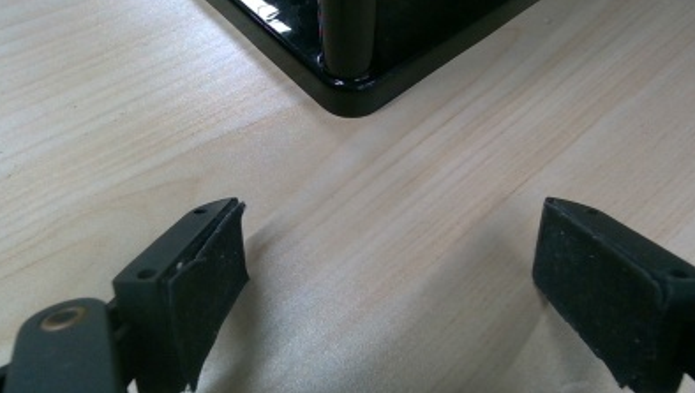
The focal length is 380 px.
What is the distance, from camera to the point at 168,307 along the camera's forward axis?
6.1 cm

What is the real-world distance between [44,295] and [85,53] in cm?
9.2

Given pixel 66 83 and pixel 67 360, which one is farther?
pixel 66 83

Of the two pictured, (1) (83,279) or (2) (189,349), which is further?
(1) (83,279)

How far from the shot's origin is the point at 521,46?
14.6 cm

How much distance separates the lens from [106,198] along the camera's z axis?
115 millimetres

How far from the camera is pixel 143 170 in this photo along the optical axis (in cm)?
12.0

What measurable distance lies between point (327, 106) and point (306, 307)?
6.6 centimetres

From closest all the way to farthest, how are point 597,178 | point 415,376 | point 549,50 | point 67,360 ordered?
1. point 67,360
2. point 415,376
3. point 597,178
4. point 549,50

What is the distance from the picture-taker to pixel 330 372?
0.303ft

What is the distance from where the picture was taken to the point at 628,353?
6.3 centimetres

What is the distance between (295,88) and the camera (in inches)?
5.31

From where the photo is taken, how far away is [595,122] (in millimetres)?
128

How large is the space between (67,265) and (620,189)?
0.532 ft

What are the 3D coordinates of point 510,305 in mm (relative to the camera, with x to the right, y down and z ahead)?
(43, 29, 99)

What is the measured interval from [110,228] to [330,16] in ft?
0.283

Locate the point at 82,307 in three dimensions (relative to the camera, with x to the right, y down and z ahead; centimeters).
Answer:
(-4.2, 1.8, 6.1)

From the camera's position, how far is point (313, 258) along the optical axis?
0.347 ft

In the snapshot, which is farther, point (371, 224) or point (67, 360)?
point (371, 224)

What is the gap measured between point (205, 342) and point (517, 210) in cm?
9.0

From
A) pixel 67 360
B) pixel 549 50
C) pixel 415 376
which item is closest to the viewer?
pixel 67 360

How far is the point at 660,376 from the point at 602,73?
11.8 cm

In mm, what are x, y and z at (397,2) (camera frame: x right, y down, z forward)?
(18, -70, 137)
